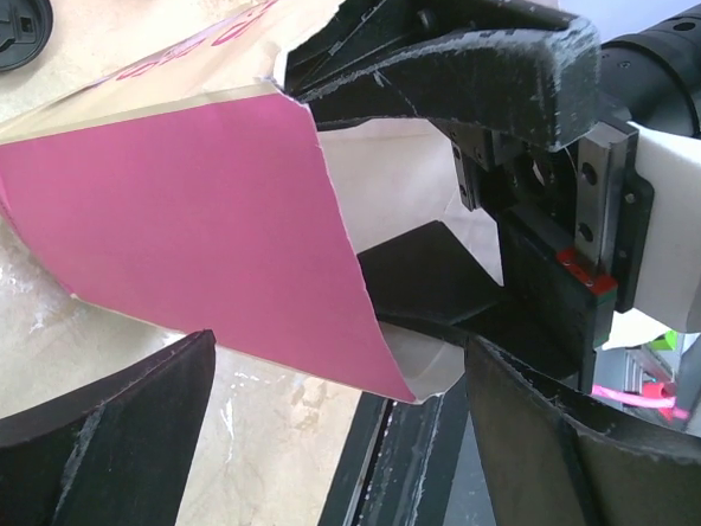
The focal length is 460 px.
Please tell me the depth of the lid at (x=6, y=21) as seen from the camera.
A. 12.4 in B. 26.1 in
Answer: A
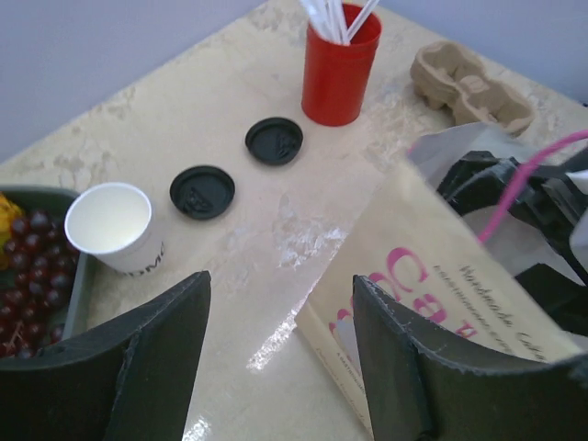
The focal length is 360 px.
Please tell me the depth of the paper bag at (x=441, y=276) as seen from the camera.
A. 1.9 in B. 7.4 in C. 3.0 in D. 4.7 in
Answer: B
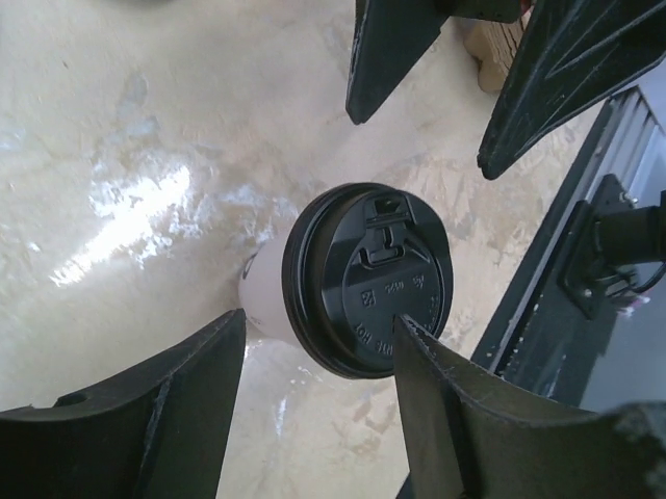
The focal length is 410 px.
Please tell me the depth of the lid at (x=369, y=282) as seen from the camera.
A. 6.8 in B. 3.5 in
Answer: A
